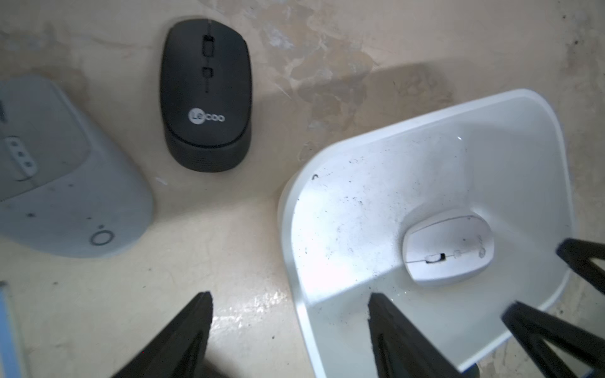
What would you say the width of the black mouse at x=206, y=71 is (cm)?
5.5 cm

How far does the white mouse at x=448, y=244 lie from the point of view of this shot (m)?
0.192 m

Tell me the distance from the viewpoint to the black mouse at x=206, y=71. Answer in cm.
13.5 cm

